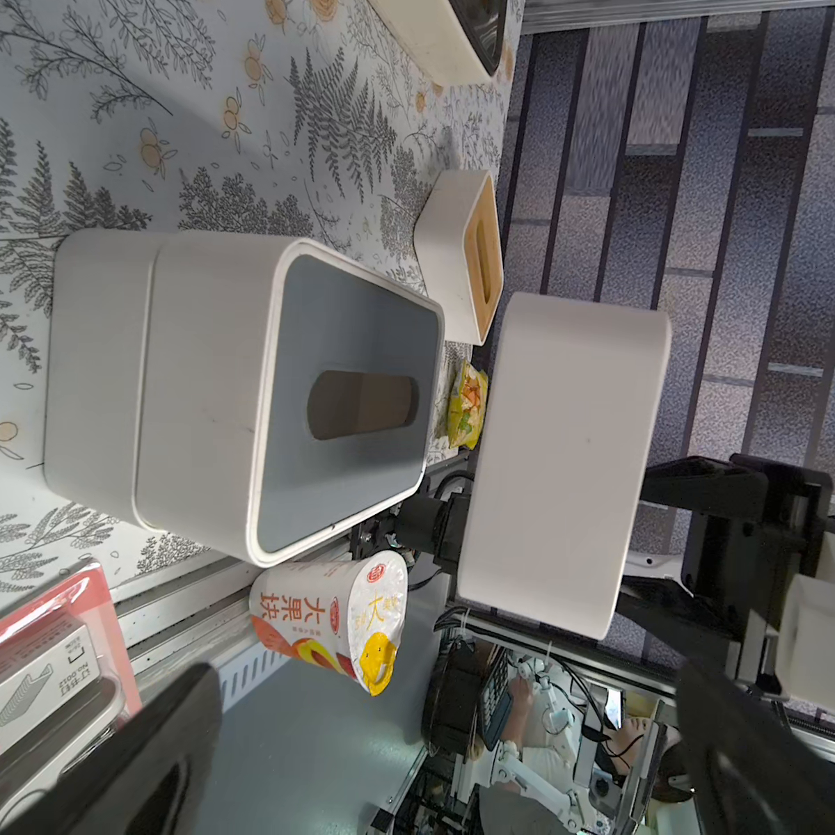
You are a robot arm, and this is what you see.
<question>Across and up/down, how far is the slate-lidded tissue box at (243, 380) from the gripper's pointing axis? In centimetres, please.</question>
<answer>Left by 7 centimetres, then up by 2 centimetres</answer>
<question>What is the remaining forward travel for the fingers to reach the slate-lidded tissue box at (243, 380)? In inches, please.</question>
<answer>4 inches</answer>
